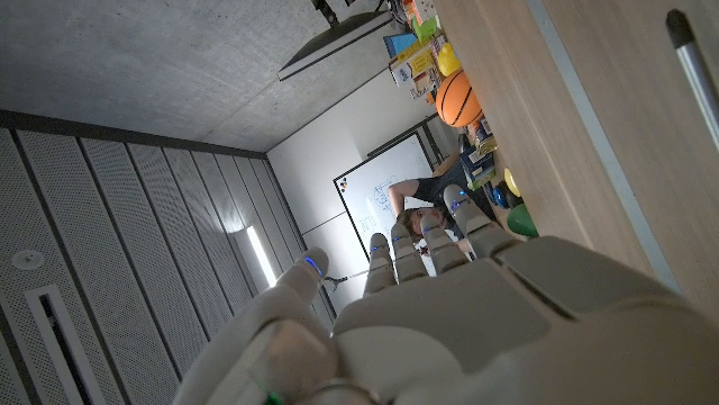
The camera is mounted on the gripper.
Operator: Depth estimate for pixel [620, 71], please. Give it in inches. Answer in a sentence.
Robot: From the lens, pixel [620, 71] is about 6.2 in away.
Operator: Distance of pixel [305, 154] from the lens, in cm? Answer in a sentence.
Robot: Pixel [305, 154] sits 249.1 cm from the camera.
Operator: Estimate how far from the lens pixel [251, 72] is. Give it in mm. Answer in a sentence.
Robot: From the viewpoint of this photo, pixel [251, 72] is 1490 mm away.
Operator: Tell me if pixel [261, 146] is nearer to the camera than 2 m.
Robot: No
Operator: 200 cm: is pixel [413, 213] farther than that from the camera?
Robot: No
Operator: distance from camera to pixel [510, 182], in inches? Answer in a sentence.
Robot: Looking through the camera, pixel [510, 182] is about 22.7 in away.
